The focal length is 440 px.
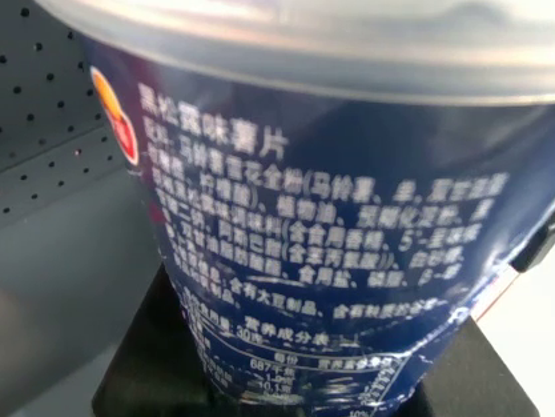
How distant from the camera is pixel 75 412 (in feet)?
0.885

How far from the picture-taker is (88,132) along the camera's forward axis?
13.49 inches

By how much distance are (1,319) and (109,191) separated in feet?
0.440

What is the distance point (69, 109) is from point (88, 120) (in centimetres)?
1.9

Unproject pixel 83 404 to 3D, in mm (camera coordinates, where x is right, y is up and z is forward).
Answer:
(-128, -128, 273)

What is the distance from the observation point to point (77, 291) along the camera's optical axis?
1.042ft

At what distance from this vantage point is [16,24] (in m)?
0.256

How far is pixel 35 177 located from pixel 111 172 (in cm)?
6.9

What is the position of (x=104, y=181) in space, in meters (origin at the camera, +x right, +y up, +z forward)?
(-0.155, 0.024, 0.382)

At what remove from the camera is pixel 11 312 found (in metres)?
0.298

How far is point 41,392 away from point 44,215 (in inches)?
5.70

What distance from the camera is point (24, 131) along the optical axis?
0.987ft

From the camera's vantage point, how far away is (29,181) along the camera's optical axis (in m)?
0.328

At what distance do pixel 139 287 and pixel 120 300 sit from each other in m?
0.017

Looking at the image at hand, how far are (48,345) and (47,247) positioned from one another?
8.2cm

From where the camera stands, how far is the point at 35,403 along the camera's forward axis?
268mm

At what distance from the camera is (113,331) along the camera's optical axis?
306 millimetres

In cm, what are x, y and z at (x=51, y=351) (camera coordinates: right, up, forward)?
(-15.7, -9.9, 28.9)
